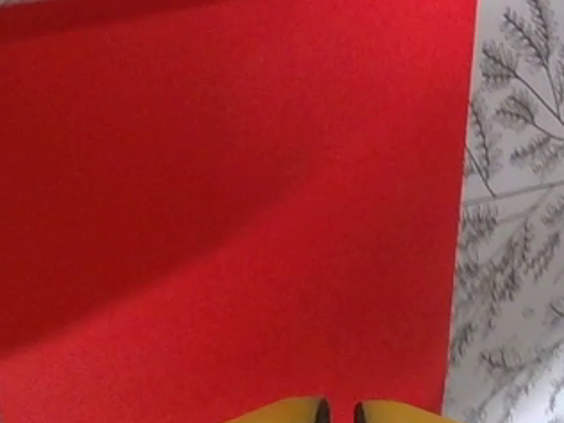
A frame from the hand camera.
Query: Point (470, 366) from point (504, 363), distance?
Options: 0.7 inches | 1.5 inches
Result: 0.7 inches
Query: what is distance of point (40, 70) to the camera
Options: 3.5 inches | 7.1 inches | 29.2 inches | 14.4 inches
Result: 3.5 inches
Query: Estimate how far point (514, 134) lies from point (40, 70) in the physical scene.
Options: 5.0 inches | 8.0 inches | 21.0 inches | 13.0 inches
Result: 5.0 inches
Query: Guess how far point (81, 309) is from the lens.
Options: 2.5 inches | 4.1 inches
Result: 4.1 inches
